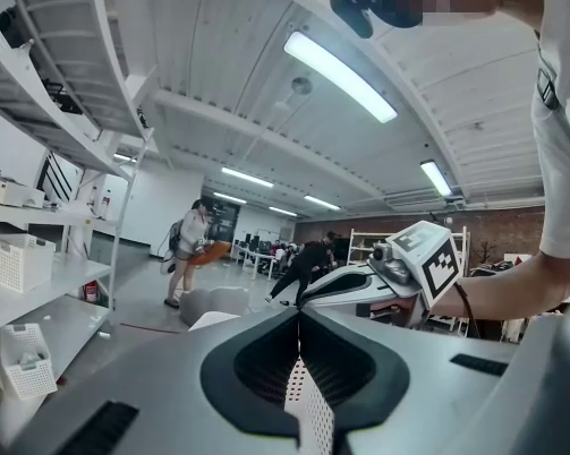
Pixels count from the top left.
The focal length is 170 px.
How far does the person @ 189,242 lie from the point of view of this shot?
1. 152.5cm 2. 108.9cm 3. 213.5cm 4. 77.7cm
3
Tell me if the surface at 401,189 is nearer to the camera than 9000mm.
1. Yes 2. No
1
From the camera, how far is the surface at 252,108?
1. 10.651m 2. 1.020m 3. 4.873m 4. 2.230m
4
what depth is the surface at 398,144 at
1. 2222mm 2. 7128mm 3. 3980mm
1
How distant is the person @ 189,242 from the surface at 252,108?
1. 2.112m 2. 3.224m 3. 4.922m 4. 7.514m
1
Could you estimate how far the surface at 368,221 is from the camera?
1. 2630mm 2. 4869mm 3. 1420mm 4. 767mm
2
